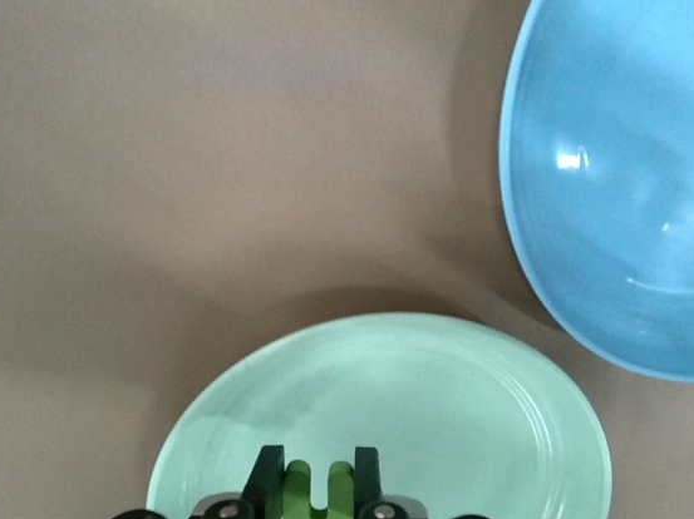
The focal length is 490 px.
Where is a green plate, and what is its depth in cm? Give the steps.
Location: (480, 426)
Opposite edges: (191, 405), (609, 459)
Size in the image = √((609 - 191)² + (459 - 405)²) = 421 px
Actual size ≈ 17.1 cm
Depth = focal length × actual size / size in the image = 490 × 17.1 / 421 = 19.9 cm
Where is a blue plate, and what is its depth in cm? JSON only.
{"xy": [623, 149], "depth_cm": 17.9}
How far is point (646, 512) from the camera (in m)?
0.25
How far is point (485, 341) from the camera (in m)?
0.19
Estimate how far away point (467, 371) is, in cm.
20.3
